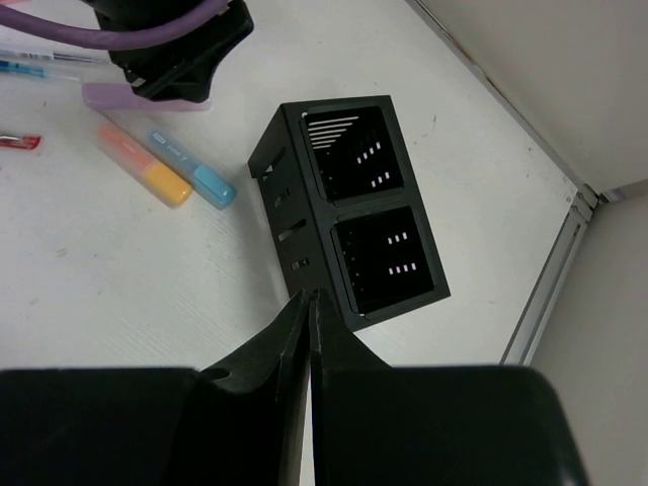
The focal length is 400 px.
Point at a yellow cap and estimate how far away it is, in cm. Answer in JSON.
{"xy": [163, 181], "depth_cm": 38.0}
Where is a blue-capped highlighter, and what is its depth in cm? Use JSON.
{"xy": [143, 129], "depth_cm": 39.5}
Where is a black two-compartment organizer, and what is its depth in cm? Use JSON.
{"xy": [329, 162], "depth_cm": 44.4}
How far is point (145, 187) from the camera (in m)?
0.387
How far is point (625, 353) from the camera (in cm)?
47.8
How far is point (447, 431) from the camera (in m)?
0.030
